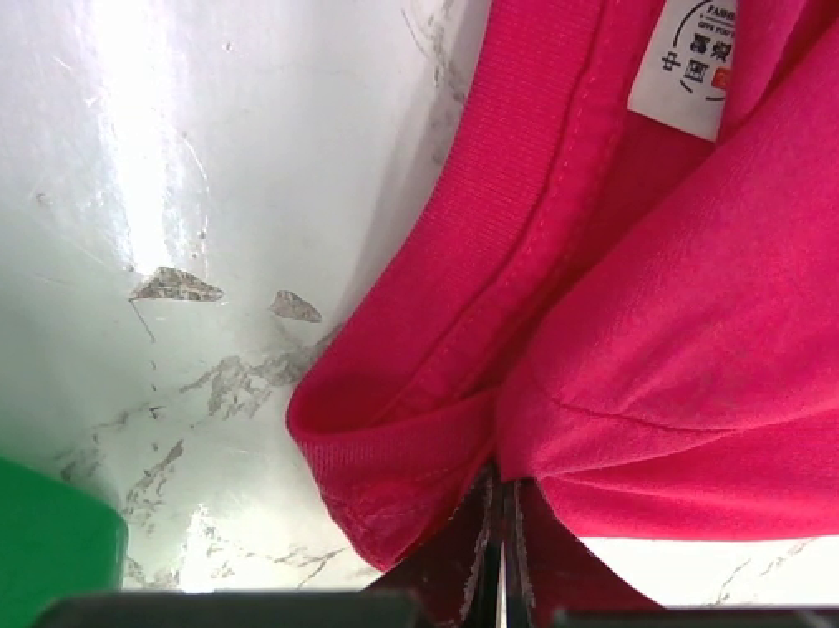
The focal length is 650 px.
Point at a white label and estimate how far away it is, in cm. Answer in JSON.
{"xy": [683, 78], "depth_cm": 10.7}
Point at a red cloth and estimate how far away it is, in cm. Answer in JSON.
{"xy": [760, 332], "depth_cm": 13.3}
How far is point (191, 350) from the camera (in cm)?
11.9
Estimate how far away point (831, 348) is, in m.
0.14
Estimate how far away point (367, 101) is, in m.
0.10
